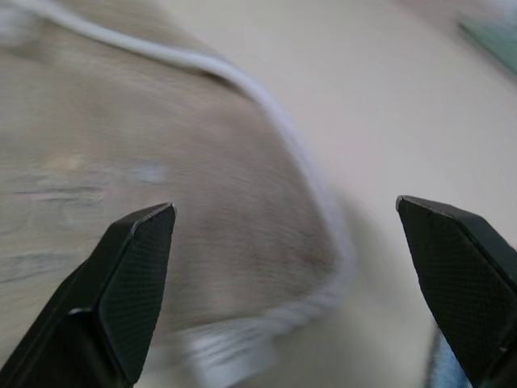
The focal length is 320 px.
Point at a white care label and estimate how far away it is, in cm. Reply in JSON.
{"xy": [232, 351], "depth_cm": 11.2}
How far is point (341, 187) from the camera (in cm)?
16.9
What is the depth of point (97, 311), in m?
0.057
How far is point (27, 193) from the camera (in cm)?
12.4
